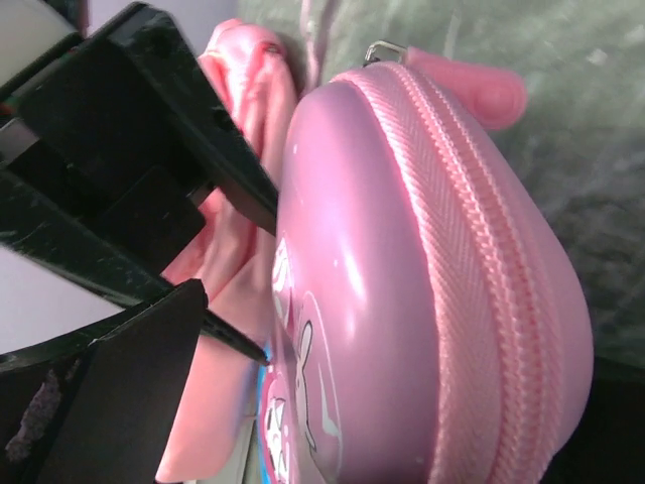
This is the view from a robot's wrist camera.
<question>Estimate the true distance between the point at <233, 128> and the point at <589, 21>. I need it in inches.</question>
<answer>5.0</answer>
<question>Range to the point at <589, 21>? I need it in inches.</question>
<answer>4.8</answer>
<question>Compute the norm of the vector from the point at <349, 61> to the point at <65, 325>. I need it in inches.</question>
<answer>24.2</answer>
